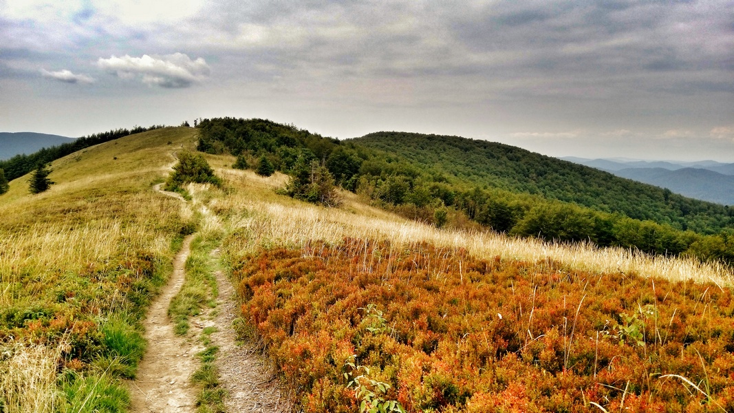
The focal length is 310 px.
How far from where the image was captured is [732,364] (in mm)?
3686

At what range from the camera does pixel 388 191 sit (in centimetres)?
6650

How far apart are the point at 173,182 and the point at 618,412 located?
32419 mm

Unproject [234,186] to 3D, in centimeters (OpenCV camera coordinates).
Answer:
(-1326, -204, 3084)

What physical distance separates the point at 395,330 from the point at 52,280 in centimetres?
854

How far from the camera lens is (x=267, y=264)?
966 centimetres

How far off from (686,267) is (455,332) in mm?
8501

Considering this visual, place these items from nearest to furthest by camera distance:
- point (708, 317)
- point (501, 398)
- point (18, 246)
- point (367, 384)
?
point (501, 398)
point (367, 384)
point (708, 317)
point (18, 246)

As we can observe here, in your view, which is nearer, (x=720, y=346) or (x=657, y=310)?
(x=720, y=346)

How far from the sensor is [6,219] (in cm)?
1427

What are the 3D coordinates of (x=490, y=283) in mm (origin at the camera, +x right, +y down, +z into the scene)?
(3003, 1887, 7492)

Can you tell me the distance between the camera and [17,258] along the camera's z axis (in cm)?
816

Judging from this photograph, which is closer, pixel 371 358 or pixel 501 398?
pixel 501 398

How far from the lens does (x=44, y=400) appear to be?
3.89m

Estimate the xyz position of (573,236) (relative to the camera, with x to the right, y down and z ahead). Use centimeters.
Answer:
(3562, 517, 5303)

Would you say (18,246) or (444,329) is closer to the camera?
(444,329)

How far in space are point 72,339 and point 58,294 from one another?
2358 millimetres

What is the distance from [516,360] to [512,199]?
76.4 m

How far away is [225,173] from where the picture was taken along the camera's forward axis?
38.8 meters

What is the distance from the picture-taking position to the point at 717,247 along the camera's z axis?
1404 inches

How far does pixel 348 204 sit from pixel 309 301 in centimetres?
3923

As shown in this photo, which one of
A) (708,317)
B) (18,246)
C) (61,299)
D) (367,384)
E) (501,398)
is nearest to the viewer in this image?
(501,398)

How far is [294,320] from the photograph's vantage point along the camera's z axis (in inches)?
255
